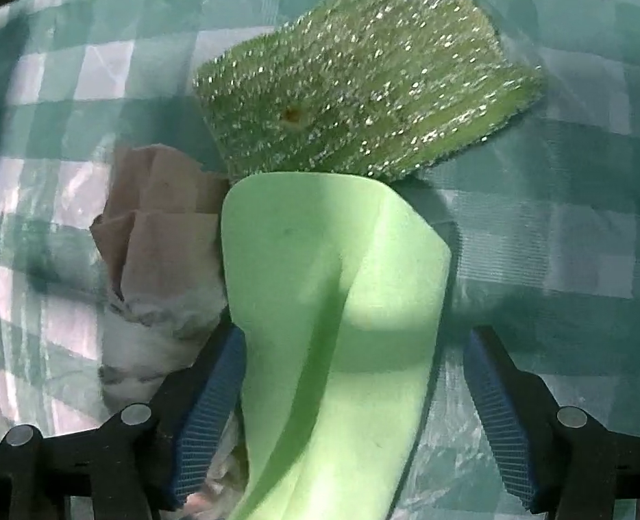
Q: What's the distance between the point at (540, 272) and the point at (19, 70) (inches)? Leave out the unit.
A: 11.0
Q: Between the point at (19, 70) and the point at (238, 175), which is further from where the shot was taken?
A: point at (19, 70)
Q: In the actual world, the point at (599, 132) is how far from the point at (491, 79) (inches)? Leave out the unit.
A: 1.8
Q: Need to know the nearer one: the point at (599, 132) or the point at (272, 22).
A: point at (599, 132)
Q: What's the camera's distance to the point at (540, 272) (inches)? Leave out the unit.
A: 5.0
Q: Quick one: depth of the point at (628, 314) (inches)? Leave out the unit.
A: 4.7
